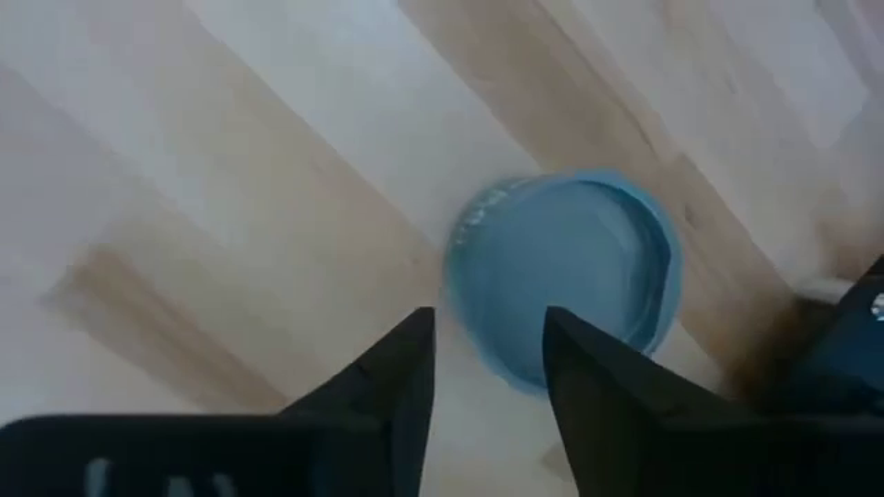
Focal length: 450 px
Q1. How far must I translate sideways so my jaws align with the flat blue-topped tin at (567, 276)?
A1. Roughly 2.9 centimeters to the right.

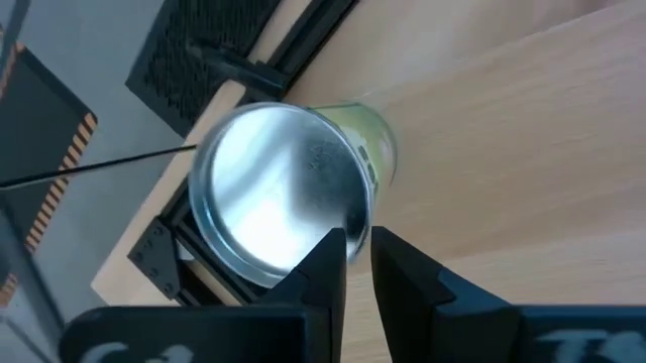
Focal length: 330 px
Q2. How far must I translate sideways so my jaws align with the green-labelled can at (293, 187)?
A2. Roughly 2.3 centimeters to the left.

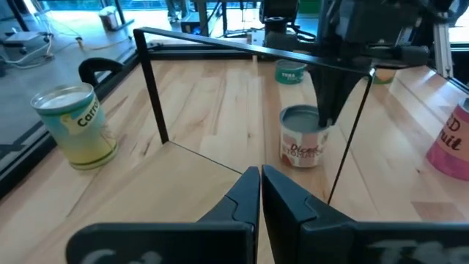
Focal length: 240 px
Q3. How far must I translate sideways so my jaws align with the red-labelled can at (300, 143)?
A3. Roughly 6.8 centimeters to the right.

